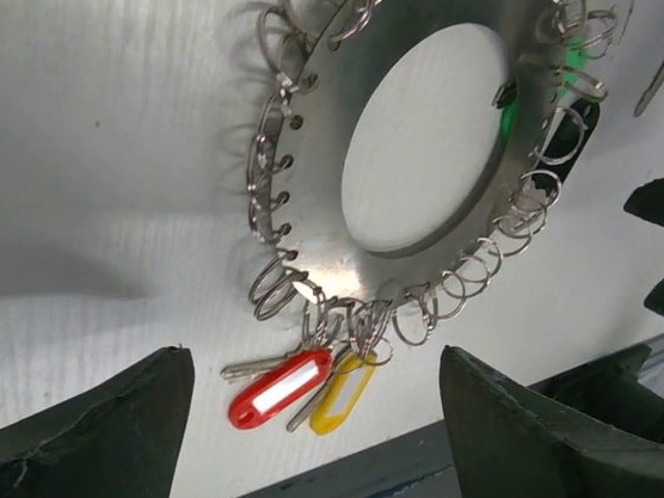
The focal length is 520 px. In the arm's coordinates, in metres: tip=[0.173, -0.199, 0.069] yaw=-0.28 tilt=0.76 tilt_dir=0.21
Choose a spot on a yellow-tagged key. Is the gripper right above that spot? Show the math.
Yellow-tagged key: pixel (348, 385)
Spot straight below the gripper: (251, 308)
Gap right in the image ≈ 0.046 m
Gap up in the image ≈ -0.059 m
Image right, in the arm's axes = (cos(yaw), sin(yaw)) = (cos(-0.28), sin(-0.28)) = (0.961, -0.276)
Image up, in the arm's axes = (-sin(yaw), cos(yaw)) = (0.276, 0.961)
Move = gap right × image right + gap up × image up = 0.046 × (0.961, -0.276) + (-0.059) × (0.276, 0.961) = (0.028, -0.069) m
New position = tip + move = (0.173, -0.199) + (0.028, -0.069) = (0.201, -0.268) m
Length of the move = √(0.028² + (-0.069)²) = 0.074 m
Lined up (within 0.02 m)? 0.074 ≥ 0.02, so no
